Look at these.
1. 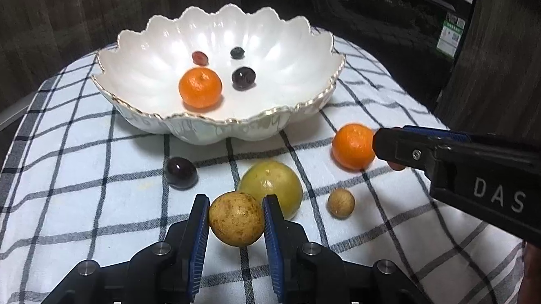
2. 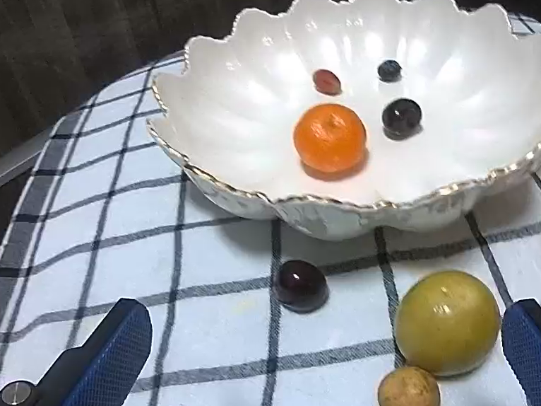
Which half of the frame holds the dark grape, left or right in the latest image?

right

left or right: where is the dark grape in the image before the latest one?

left

